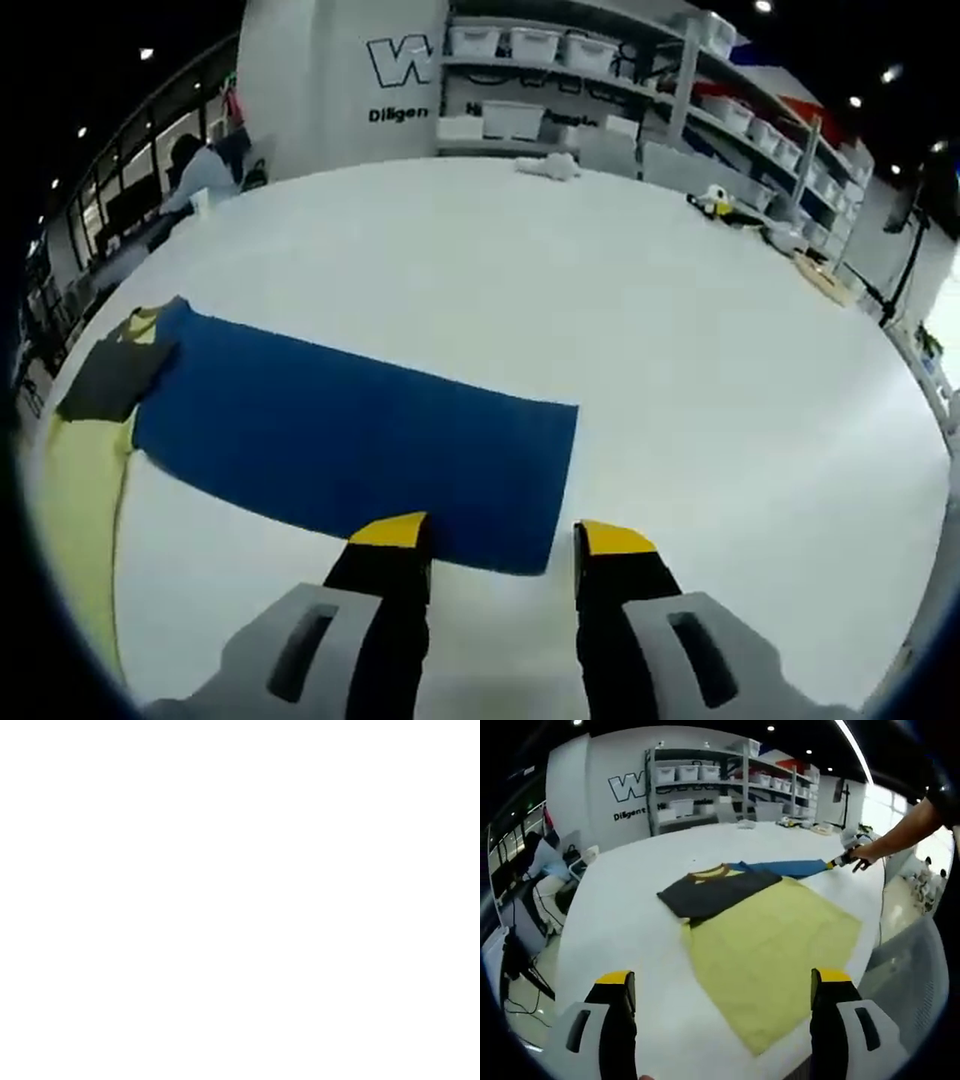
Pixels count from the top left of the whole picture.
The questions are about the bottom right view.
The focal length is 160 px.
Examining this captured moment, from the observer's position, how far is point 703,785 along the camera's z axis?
233.4 centimetres

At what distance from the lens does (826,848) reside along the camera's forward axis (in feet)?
2.58

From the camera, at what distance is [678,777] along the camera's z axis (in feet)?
5.46

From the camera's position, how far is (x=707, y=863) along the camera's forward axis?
1.767ft

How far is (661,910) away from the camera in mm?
333

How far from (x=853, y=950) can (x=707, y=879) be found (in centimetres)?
39.8

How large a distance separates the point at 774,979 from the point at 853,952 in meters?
0.18

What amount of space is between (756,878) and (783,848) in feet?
1.27

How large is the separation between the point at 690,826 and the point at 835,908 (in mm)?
2671

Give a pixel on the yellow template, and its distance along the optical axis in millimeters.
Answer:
(772, 945), 258 millimeters

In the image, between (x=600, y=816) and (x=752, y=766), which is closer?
(x=600, y=816)

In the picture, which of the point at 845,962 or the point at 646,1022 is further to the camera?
the point at 845,962

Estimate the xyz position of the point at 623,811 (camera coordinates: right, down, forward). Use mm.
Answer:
(-1545, -1347, 1817)

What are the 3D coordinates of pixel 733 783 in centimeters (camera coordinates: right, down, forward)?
(16.5, -179.7, 200.9)

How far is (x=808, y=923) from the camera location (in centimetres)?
29.8

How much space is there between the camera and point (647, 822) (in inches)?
84.58

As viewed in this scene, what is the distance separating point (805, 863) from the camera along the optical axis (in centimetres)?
54.7

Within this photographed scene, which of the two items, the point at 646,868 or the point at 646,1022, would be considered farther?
the point at 646,868
